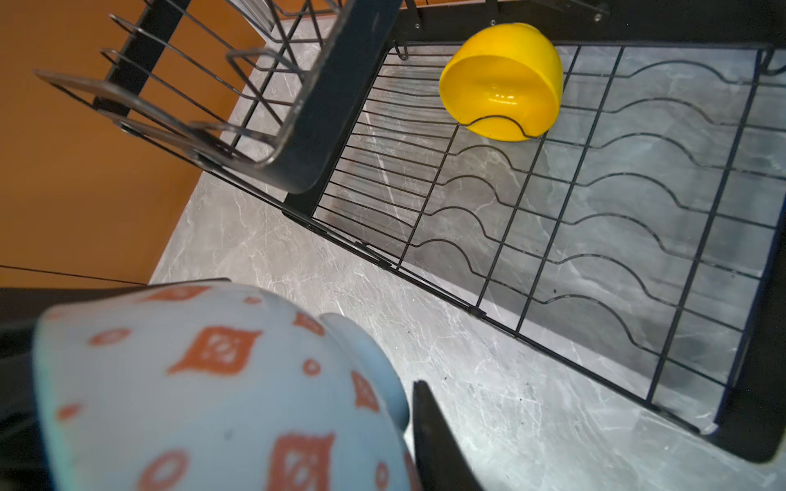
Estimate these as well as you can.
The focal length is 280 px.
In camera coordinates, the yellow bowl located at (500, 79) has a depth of 281 mm.
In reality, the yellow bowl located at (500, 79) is 105 mm wide.
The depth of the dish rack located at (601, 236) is 246 mm.
